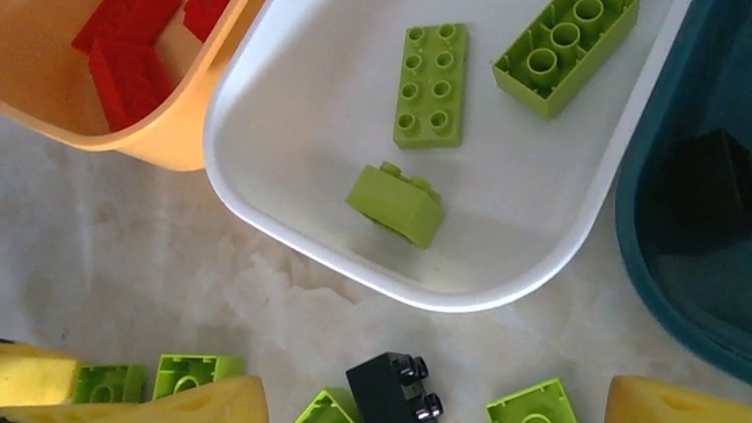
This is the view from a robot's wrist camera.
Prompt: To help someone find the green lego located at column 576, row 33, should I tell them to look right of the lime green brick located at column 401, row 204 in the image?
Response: Yes

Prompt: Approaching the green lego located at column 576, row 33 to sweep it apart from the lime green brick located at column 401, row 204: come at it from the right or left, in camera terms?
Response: Left

